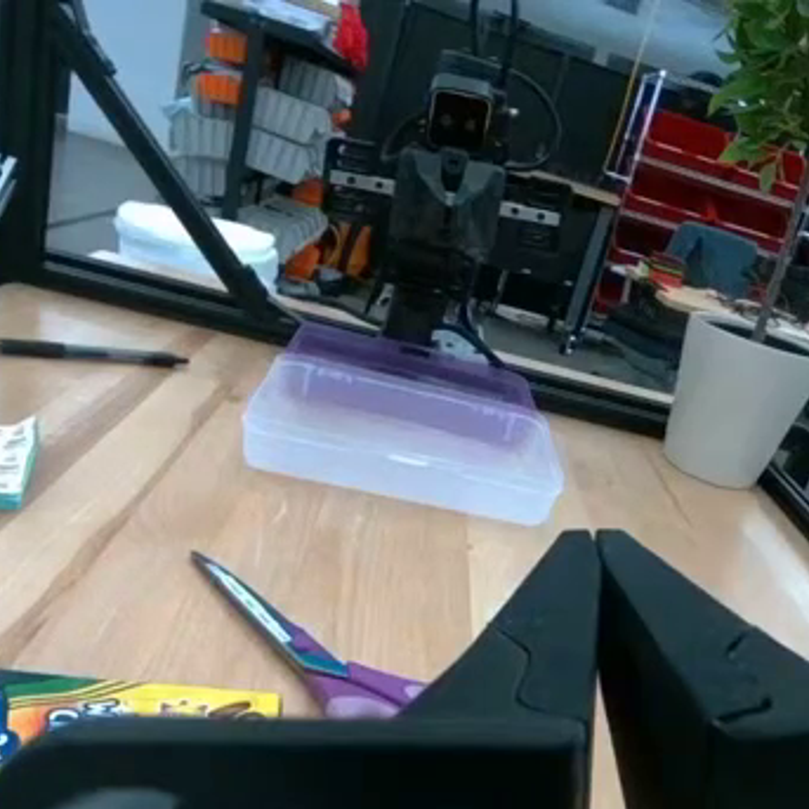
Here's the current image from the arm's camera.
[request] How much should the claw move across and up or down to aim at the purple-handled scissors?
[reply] The horizontal and vertical correction to target the purple-handled scissors is 7.7 cm left and 15.8 cm down.
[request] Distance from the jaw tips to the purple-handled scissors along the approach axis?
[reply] The remaining forward travel before the fingers are even with the purple-handled scissors is 16.2 cm.
